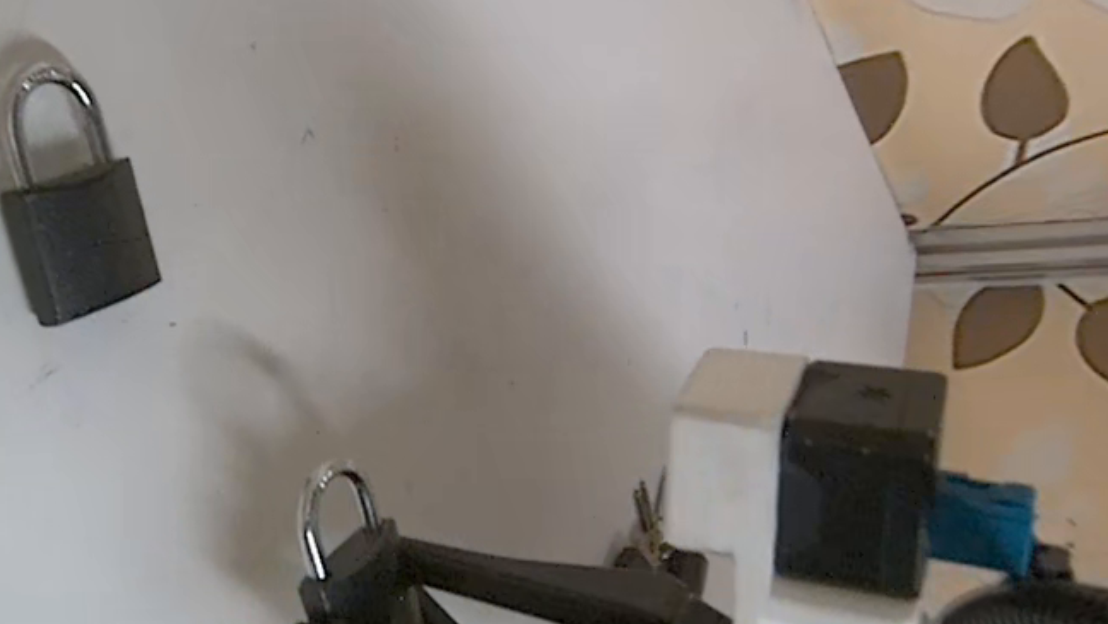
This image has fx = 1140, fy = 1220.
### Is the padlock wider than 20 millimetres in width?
yes

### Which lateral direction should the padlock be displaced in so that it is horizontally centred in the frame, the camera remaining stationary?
right

